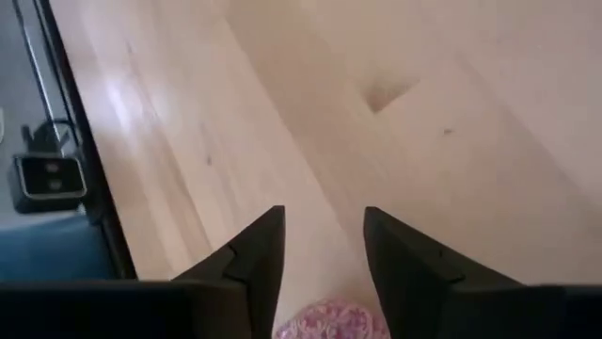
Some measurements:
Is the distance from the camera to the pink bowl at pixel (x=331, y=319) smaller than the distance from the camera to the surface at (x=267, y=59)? yes
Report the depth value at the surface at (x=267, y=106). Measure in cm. About 19.4 centimeters.
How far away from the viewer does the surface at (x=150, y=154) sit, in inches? Close to 9.9 inches.
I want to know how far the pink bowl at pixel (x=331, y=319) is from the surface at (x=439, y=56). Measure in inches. About 5.6 inches, straight-line.
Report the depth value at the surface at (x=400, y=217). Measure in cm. 15.2 centimeters from the camera.
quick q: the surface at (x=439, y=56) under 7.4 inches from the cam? yes
